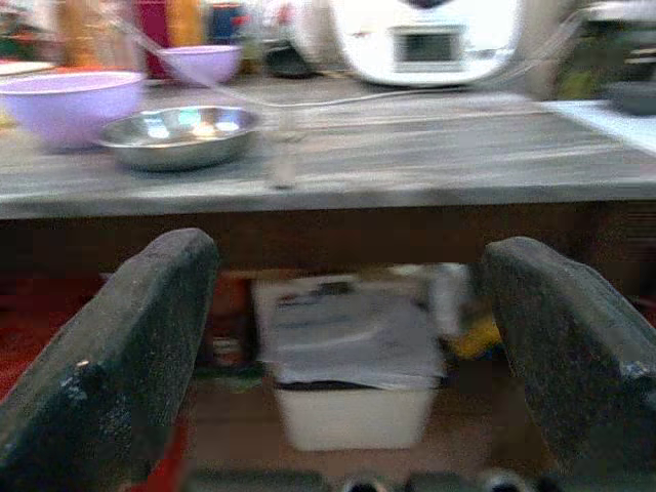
Q1. What's the distance from my viewpoint to the spot at pixel (180,147) (m)? No need to be exact.
A1. 0.34

Q2. Which is nearer to the camera, would you say: the spot at pixel (428,31) or the spot at pixel (249,347)?
A2. spot at pixel (428,31)

Q3. Report the depth value at the spot at pixel (47,99). (Unit: m) No need to be exact.
A3. 0.38

Q4. Work out which of the spot at pixel (405,379) and the spot at pixel (429,419) is closer to the camera.
A4. spot at pixel (405,379)

